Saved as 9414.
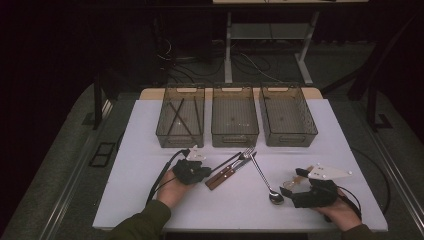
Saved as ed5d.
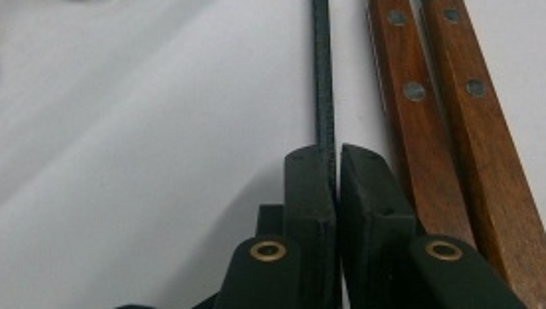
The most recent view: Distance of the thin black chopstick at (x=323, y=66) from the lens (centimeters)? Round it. ~13 centimetres.
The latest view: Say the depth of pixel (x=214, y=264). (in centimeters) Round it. ~11 centimetres.
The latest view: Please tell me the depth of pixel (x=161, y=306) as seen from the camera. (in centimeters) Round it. ~10 centimetres.
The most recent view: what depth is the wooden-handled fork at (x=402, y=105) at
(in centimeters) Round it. ~11 centimetres.
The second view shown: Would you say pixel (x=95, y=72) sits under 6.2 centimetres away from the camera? No.
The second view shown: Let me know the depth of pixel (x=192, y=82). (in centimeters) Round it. ~13 centimetres.
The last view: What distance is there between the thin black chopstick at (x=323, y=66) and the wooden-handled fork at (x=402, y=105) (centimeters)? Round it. ~3 centimetres.
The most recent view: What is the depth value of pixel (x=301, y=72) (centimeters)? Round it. ~13 centimetres.
